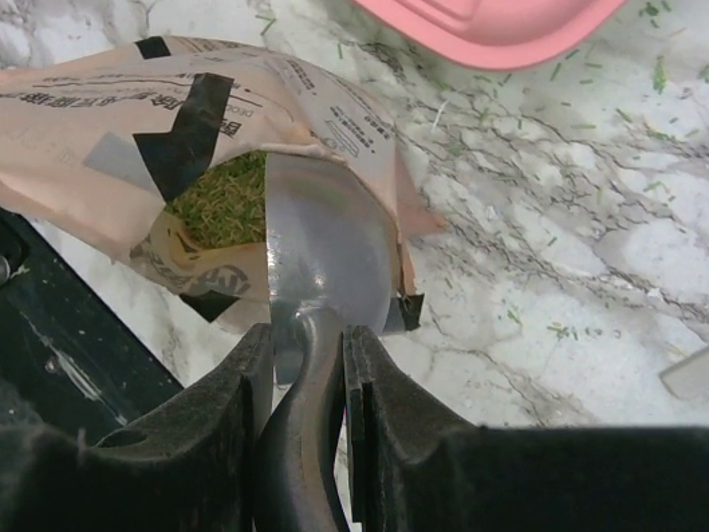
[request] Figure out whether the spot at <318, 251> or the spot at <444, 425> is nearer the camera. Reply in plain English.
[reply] The spot at <444, 425> is closer.
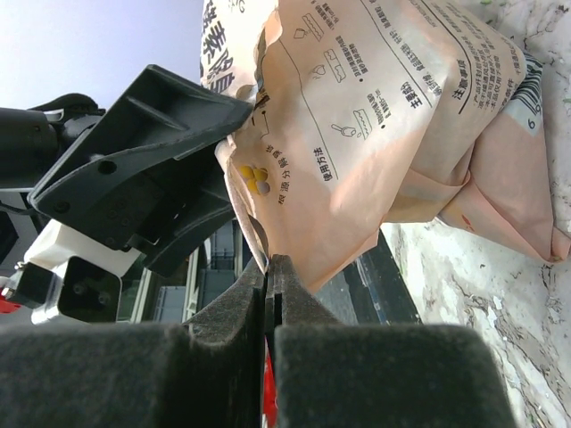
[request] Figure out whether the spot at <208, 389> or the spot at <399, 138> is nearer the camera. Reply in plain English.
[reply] The spot at <208, 389> is closer.
